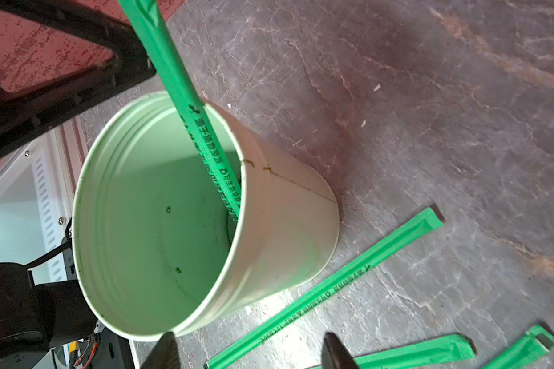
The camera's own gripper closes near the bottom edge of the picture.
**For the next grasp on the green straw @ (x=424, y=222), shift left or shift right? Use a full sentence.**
Horizontally, the green straw @ (x=424, y=222) is offset from the gripper to the right.

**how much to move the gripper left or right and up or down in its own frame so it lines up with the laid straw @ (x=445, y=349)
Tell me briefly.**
Shift 12.7 centimeters to the right and 9.2 centimeters down.

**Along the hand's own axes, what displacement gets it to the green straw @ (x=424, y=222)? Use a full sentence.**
It's 12.1 centimeters to the right, 3.1 centimeters down and 11.7 centimeters forward.

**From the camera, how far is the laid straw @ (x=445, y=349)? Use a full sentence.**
The z-distance from the camera to the laid straw @ (x=445, y=349) is 19.7 centimeters.

